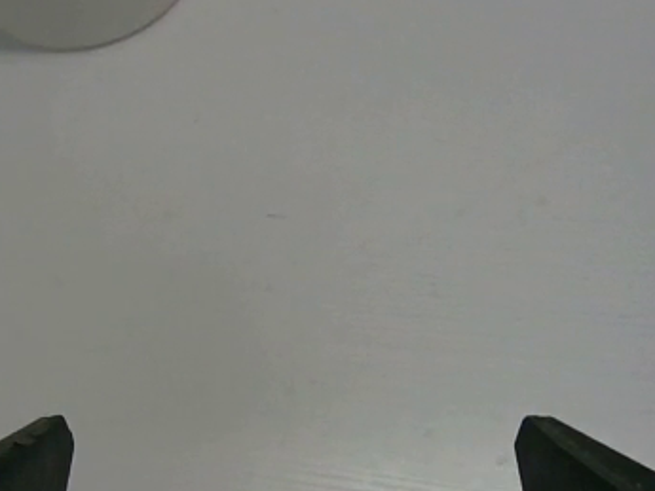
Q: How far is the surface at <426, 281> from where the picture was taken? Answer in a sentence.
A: The depth is 0.407 metres.
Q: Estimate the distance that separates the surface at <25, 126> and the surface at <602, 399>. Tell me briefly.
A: Around 0.364 metres.
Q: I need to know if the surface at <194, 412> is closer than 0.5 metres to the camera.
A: Yes.
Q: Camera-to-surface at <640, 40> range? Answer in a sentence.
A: It's 0.478 metres away.
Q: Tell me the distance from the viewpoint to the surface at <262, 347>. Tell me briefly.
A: Approximately 0.391 metres.
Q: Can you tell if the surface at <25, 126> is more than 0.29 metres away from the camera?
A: Yes.
